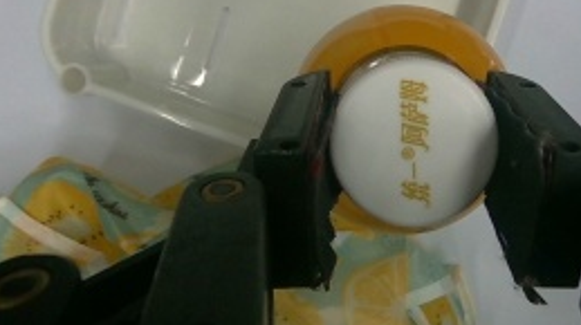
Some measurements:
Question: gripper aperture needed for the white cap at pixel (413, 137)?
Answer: Width-wise, the white cap at pixel (413, 137) comes in at 3.1 cm.

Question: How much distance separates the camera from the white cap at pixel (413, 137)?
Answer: The range from the camera to the white cap at pixel (413, 137) is 9.3 cm.

